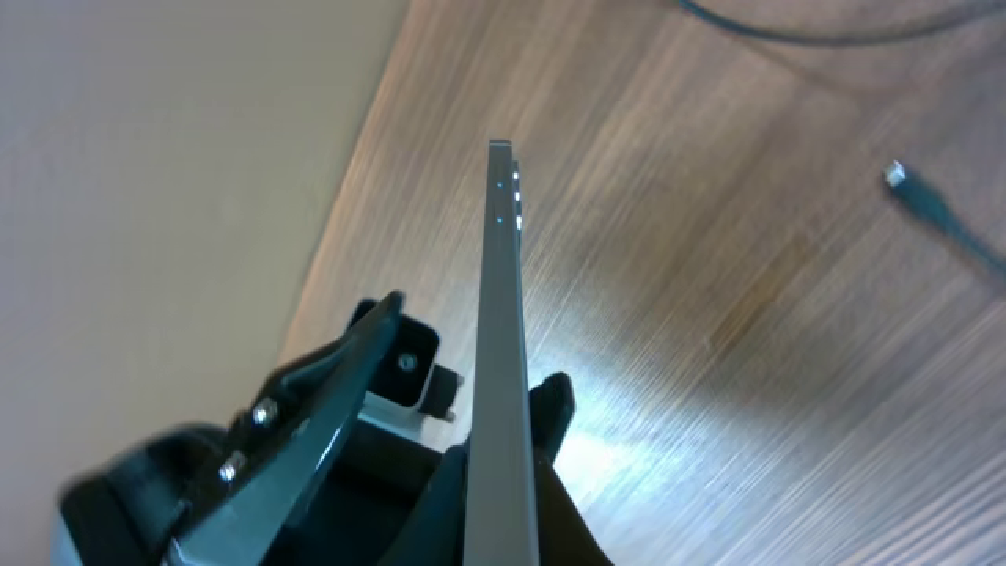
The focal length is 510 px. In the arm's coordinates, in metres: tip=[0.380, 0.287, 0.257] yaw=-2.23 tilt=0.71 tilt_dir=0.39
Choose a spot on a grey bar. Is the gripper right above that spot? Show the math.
Grey bar: at (500, 519)
Where the gripper would land: (761, 306)
Offset right in the picture ≈ 0.017 m, ignoring height (the point only appears left of the landing spot because of the viewpoint)
Offset up in the picture ≈ 0.006 m, ignoring height (the point only appears below the landing spot because of the viewpoint)
Picture right, in the arm's axes = (cos(yaw), sin(yaw)) = (cos(-2.23), sin(-2.23)) = (-0.612, -0.790)
Picture up, in the arm's axes = (-sin(yaw), cos(yaw)) = (0.790, -0.612)
Move = offset right × picture right + offset up × picture up = 0.017 × (-0.612, -0.790) + 0.006 × (0.790, -0.612) = (-0.006, -0.017) m
Goal = tip + move = (0.380, 0.287) + (-0.006, -0.017) = (0.374, 0.270) m
Distance to move = √((-0.006)² + (-0.017)²) = 0.018 m
Lined up (within 0.02 m)? 0.018 < 0.02, so yes
